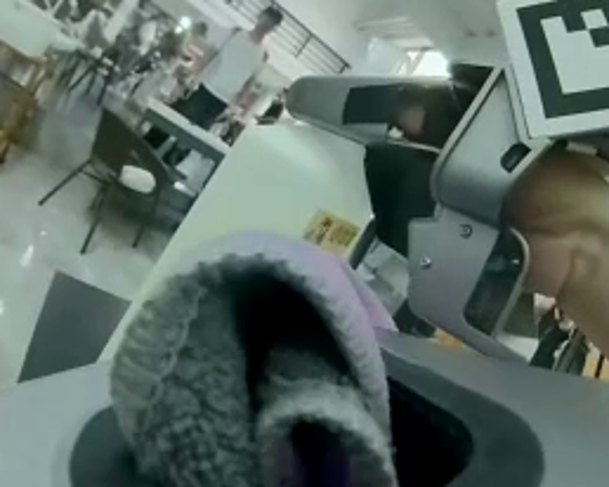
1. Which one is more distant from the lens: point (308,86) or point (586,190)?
point (308,86)
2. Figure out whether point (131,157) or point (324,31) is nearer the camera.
point (131,157)
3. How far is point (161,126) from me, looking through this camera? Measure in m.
around 2.01 m
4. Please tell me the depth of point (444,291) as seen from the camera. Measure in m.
around 0.16 m
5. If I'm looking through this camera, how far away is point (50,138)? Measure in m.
around 2.07 m
